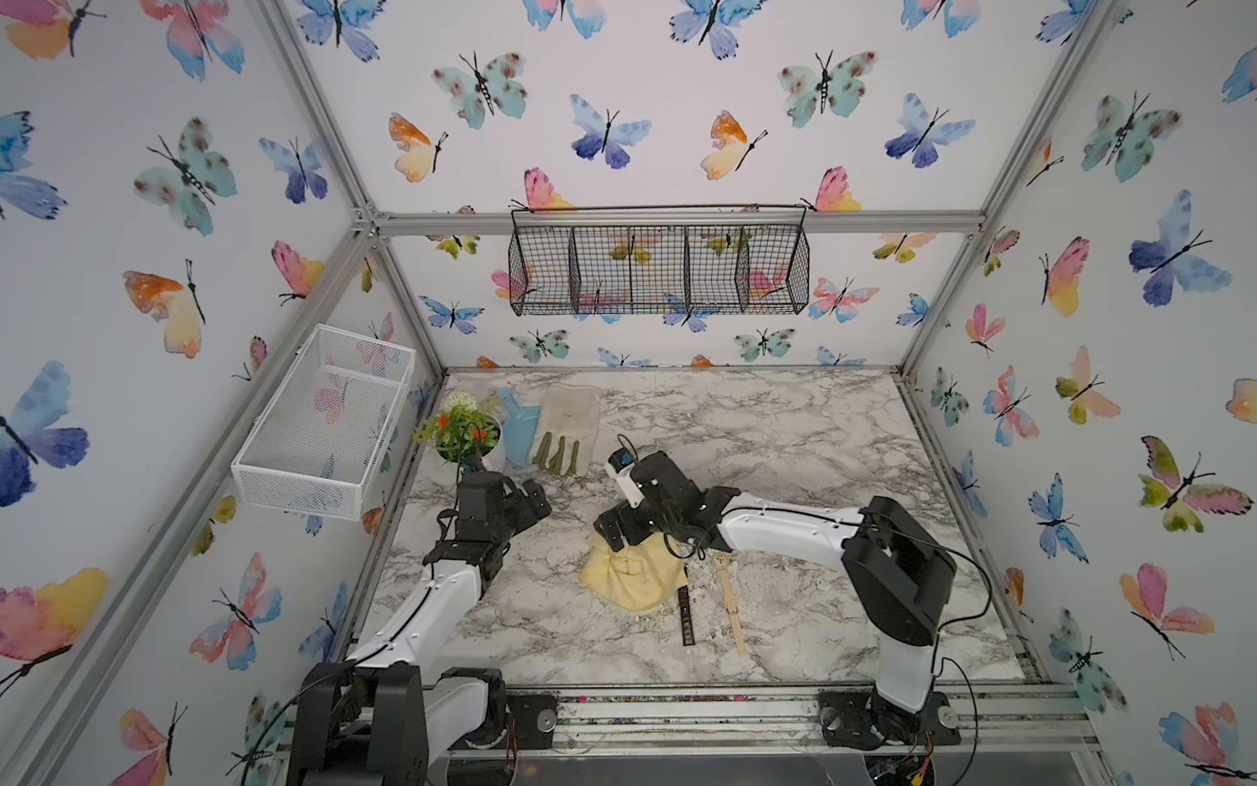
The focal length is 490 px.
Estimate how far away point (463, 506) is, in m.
0.670
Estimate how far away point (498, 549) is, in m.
0.669
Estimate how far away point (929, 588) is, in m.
0.508
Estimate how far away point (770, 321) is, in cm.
117.1
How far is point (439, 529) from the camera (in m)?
0.677
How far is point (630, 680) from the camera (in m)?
0.795
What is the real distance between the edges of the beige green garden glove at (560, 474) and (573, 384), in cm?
24.4
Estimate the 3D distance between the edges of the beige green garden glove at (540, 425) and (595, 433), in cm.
12.4
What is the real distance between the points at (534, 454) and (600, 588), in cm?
32.7
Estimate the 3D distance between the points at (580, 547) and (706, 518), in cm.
36.9
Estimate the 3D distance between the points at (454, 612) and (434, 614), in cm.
4.2
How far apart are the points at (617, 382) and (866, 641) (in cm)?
74.8
